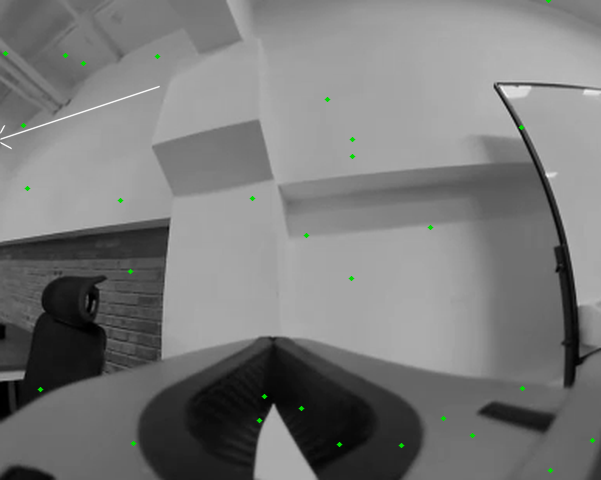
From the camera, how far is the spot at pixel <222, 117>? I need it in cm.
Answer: 65.2cm
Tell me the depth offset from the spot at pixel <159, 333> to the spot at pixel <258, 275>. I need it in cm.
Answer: -19.6cm
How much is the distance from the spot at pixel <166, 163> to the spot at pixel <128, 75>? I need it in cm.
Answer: 135.2cm
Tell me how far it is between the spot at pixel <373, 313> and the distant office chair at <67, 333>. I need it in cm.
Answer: 96.6cm
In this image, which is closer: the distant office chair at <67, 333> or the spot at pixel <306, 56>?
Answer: the distant office chair at <67, 333>
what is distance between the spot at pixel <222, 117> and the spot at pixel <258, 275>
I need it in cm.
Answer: 50.7cm
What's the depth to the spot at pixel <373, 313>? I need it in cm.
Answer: 77.5cm
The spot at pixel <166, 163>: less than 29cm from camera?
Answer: no
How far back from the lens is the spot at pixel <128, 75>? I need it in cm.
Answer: 122.7cm
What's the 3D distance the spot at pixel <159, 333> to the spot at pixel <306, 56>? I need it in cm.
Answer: 141.9cm
